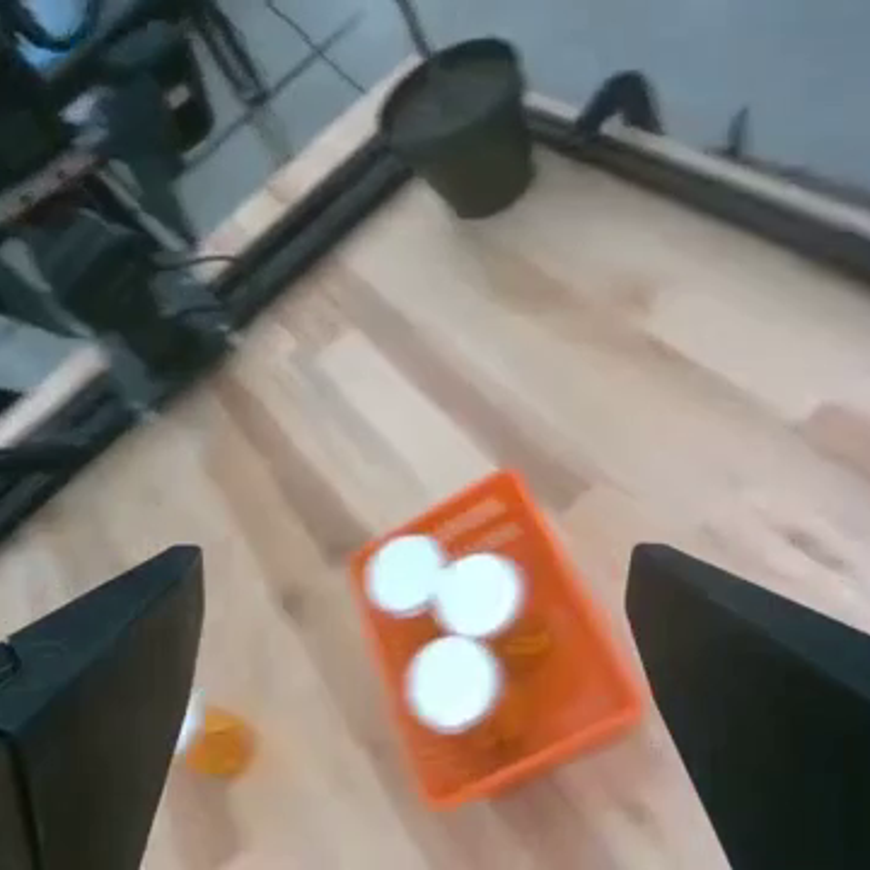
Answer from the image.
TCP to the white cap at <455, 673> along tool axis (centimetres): 22
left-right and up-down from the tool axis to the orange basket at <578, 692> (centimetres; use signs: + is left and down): -11, 21
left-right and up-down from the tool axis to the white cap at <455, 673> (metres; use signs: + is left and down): -0.04, 0.18
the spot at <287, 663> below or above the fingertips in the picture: below
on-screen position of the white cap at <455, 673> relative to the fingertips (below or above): below
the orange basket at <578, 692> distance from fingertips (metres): 0.34
